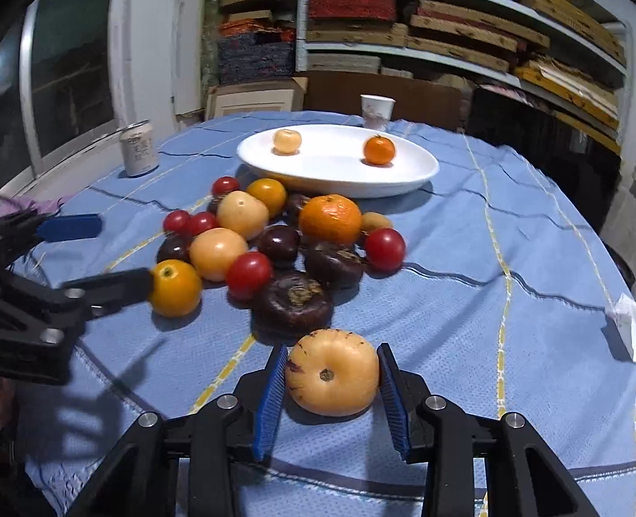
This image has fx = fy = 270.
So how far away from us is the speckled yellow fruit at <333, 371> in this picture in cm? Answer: 10.0
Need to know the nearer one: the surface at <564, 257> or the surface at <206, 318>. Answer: surface at <206, 318>
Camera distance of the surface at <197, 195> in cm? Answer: 30.0
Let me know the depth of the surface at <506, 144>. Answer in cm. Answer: 102.2
